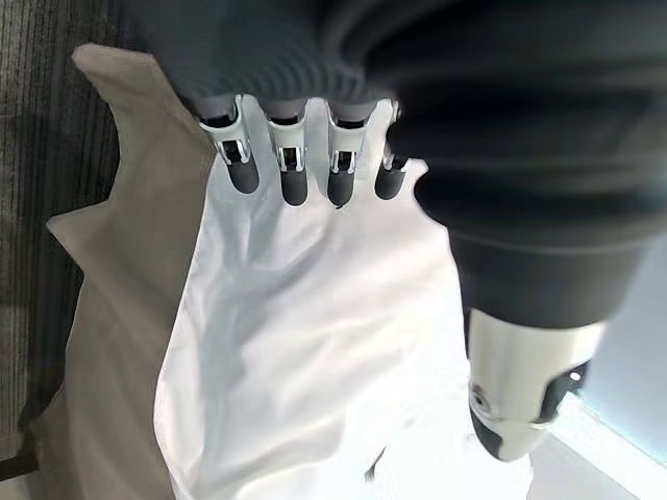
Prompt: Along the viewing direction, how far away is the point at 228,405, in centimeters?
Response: 22.4cm

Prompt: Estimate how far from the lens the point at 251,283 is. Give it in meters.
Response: 0.215m

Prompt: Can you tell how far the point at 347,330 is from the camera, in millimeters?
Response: 215mm

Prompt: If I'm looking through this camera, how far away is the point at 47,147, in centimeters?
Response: 57.2cm

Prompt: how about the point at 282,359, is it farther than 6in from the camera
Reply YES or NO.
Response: YES

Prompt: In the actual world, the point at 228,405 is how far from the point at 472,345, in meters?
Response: 0.197m

